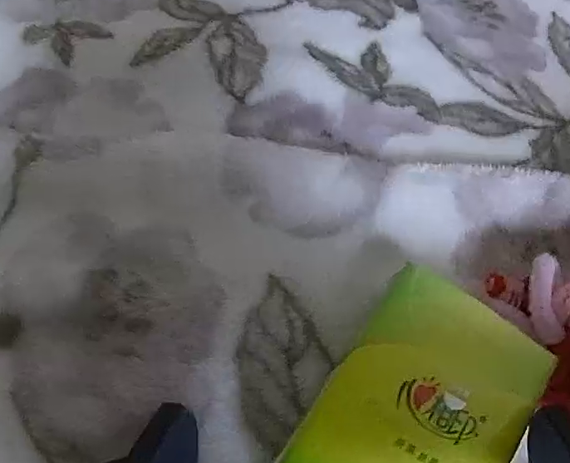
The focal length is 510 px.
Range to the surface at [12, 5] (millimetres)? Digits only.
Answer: 179
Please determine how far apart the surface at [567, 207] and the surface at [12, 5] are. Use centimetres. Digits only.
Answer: 22.7
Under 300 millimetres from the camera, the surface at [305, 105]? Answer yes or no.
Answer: yes
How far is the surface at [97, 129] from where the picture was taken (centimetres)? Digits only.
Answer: 15.2
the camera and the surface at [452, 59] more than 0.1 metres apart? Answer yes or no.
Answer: yes
